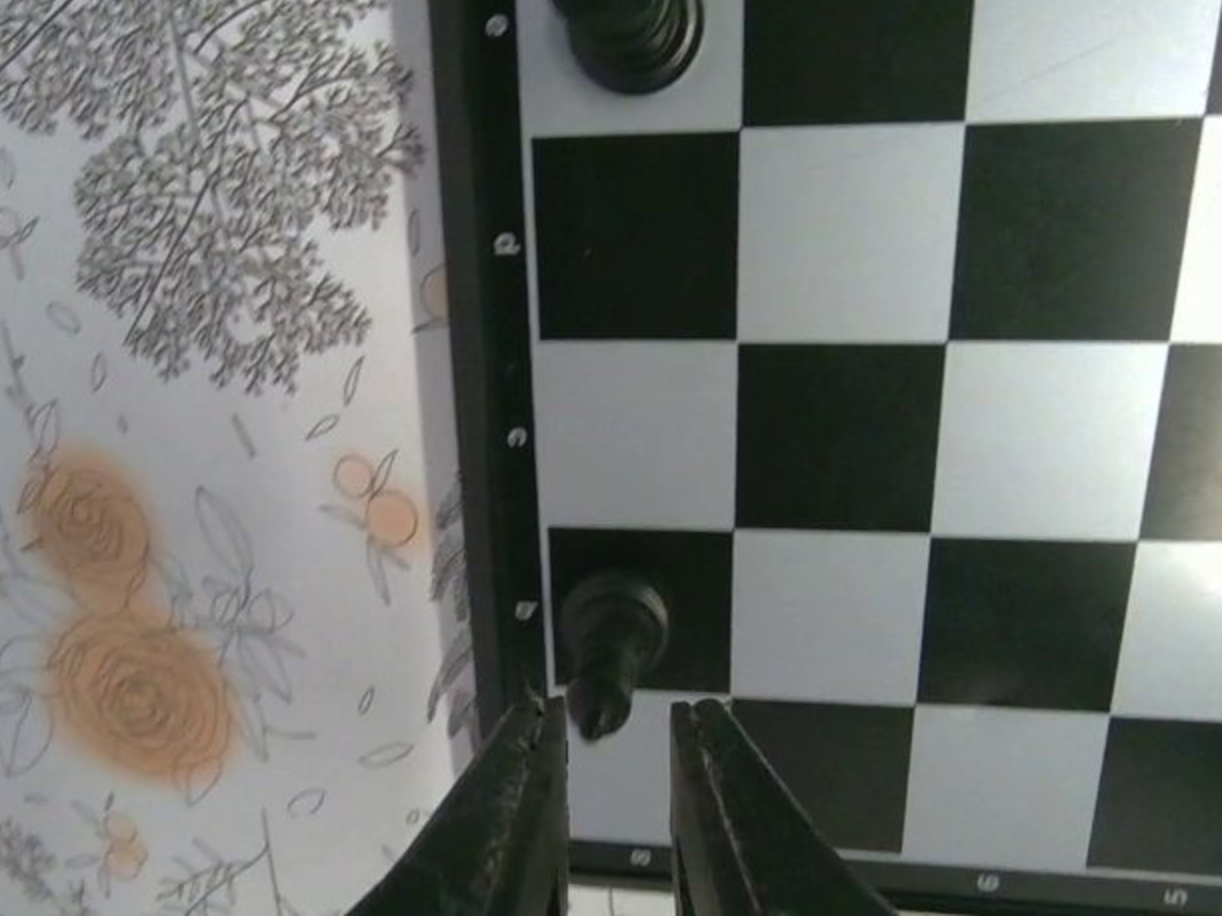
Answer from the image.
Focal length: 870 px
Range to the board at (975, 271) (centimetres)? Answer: around 12.8 cm
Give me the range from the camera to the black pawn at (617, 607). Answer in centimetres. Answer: around 14.7 cm
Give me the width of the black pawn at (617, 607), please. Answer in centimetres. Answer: around 1.6 cm
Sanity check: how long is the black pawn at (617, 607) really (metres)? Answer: around 0.025 m
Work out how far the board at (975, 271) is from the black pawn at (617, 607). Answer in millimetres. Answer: around 77 mm
